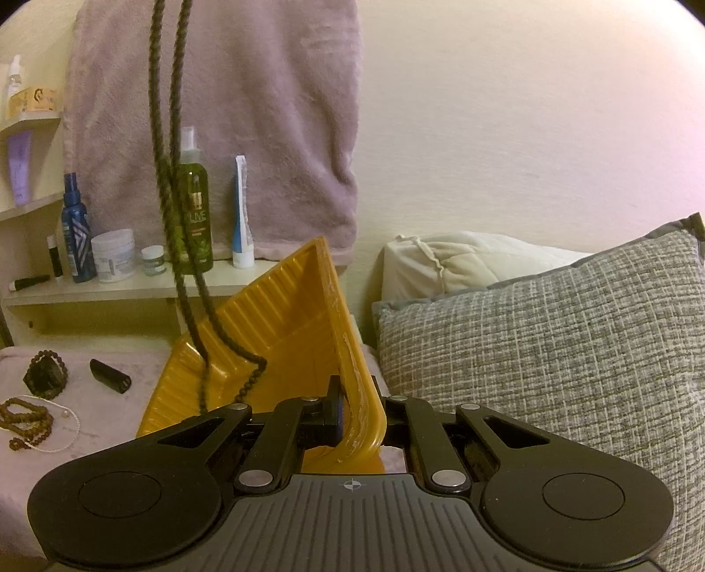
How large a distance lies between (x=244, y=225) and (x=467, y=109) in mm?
362

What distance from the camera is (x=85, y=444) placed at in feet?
0.73

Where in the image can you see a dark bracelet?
[46,374]

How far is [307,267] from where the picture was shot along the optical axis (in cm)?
32.4

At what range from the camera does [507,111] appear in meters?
0.41

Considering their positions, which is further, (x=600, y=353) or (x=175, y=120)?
(x=175, y=120)

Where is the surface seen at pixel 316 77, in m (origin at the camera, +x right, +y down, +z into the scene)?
(-0.044, -0.272, 0.322)

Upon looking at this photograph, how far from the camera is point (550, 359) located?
0.749ft

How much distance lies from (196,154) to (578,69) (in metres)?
0.65

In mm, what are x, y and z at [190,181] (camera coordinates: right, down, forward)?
(-188, -145, 329)

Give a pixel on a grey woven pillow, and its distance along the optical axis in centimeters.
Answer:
(551, 352), 23.1 centimeters

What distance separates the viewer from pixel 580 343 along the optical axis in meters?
0.22

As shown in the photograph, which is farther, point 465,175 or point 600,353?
point 465,175

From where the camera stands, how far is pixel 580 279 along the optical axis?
0.25 m

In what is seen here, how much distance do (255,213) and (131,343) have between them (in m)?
0.26

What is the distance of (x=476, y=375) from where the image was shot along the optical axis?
10.45 inches

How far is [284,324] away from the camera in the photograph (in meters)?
0.34

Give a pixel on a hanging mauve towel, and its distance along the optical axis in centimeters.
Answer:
[243, 110], 33.0 centimeters

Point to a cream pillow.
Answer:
(454, 264)

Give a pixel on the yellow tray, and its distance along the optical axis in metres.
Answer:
(282, 335), 0.344 metres

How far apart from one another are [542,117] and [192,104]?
53.3 cm

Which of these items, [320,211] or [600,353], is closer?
[600,353]

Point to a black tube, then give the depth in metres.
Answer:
(110, 375), 0.303 metres
